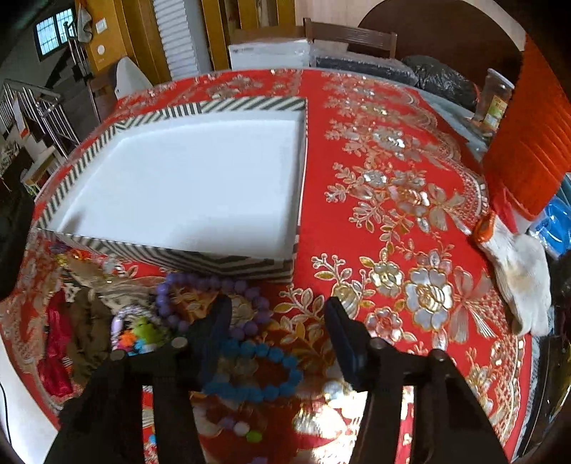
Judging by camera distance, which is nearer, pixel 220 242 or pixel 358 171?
pixel 220 242

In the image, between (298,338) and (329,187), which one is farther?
(329,187)

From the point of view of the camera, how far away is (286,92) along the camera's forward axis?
331 mm

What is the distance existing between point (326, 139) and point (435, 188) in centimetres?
14.1

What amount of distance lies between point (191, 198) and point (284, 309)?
0.13 m

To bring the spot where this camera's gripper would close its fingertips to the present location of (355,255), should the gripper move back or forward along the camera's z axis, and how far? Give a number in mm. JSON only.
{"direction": "forward", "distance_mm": 26}

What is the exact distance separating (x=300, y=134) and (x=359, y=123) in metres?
0.10

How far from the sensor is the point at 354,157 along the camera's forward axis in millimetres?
217

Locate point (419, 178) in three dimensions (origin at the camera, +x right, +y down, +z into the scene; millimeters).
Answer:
(160, -73, 197)

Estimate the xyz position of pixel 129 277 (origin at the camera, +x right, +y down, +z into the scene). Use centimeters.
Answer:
(-12.5, 2.8, 15.5)

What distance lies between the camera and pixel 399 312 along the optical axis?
0.13 m

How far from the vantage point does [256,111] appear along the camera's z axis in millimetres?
252

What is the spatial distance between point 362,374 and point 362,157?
219 mm

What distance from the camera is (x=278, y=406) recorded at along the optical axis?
10.5cm

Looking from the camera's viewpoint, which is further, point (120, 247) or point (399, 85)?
point (399, 85)

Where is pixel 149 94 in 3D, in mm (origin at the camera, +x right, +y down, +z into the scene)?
(-367, -436, 444)

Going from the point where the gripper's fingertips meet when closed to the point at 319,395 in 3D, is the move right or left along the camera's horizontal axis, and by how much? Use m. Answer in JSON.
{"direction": "right", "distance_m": 0.025}

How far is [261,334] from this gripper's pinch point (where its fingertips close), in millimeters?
23

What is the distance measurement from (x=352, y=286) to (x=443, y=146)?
28.7cm

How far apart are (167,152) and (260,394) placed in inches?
10.96

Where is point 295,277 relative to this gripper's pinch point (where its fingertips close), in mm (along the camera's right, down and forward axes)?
(13, -14, 21)

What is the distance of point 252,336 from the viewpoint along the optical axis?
0.13 metres

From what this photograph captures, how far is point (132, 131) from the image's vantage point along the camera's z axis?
27.6 cm

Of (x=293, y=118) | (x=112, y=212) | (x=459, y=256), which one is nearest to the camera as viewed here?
(x=459, y=256)

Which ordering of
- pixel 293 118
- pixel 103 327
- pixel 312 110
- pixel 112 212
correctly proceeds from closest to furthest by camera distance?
pixel 103 327 < pixel 112 212 < pixel 293 118 < pixel 312 110

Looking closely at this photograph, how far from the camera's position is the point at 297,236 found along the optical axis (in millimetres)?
122

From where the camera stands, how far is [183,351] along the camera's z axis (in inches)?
2.74
